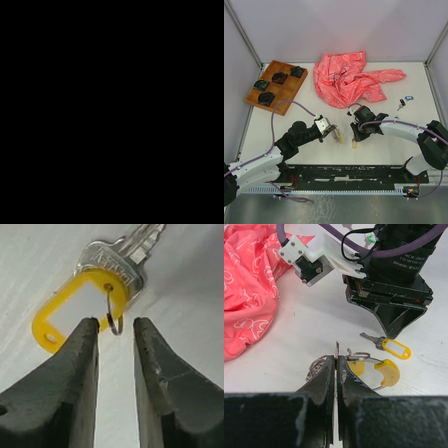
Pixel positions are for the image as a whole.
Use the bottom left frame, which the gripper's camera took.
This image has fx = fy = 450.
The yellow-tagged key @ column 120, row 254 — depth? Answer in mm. I'd estimate 154 millimetres.
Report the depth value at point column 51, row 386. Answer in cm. Roughly 9.0 centimetres.
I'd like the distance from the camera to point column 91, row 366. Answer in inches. About 4.3 inches from the camera.
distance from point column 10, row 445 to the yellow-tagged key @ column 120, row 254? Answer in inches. About 4.6 inches.
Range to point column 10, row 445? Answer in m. Roughly 0.045 metres.
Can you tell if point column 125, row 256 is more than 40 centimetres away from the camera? No
